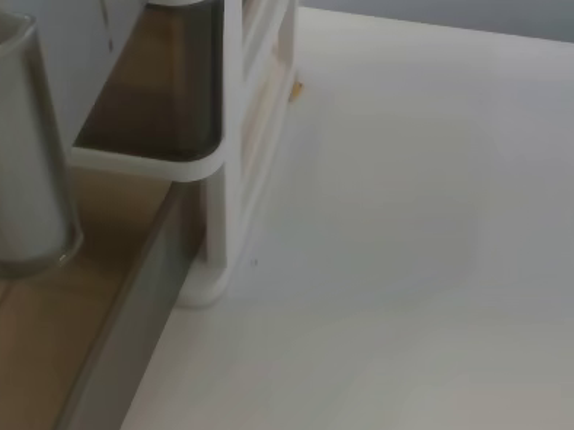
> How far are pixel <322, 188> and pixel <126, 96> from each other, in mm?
~194 mm
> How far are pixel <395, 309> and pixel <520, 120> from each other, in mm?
~196 mm
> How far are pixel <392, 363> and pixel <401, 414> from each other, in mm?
~31 mm
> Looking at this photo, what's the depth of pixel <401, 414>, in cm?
It's roughly 43.7 cm from the lens.
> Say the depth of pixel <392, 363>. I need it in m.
Pixel <392, 363> sits about 0.458 m away.
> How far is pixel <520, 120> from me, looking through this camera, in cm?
Looks like 60.6 cm.
